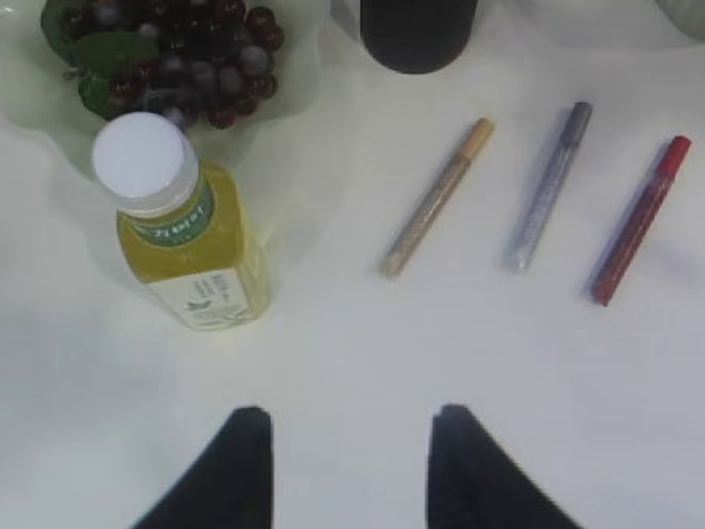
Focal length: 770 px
What's the distance to the bottle located at (186,227) from the camera position? Roughly is fine. Tell me briefly.
Answer: I'd estimate 342 mm.
Please verify whether the lens is less than 200 mm from the surface at (671,479). (yes/no)
Answer: no
Given 44 mm, is the surface at (507,493) nearer the camera than that? (yes/no)
Answer: no
Tell me how far into the scene the surface at (68,191) sits, measured from the camera. Roughly is fine. Tell me briefly.
Answer: Somewhere near 520 mm.
For this image, determine the depth of the surface at (55,169). Roughly is fine. Tell me briefly.
Answer: 525 mm or so.
How far away from the viewer does the surface at (350,342) sit? Roughly is fine. Tell me briefly.
Answer: I'd estimate 491 mm.
In the actual world, the bottle located at (186,227) is how far from the surface at (87,167)? Roughly is fine. Tell me briefly.
Answer: About 171 mm, straight-line.
Say the depth of the surface at (228,112). Roughly is fine. Tell me briefly.
Answer: Close to 503 mm.
